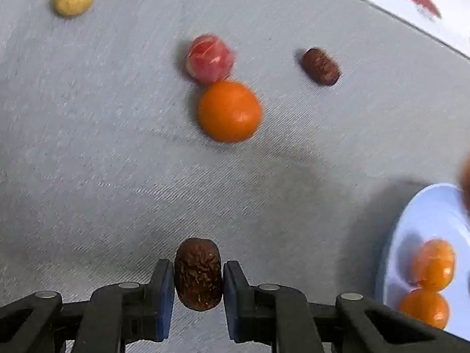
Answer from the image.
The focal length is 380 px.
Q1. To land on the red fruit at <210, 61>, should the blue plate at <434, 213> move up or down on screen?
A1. Up.

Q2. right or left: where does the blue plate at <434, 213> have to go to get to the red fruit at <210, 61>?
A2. Left.

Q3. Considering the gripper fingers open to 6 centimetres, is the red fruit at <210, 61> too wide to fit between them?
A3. No.

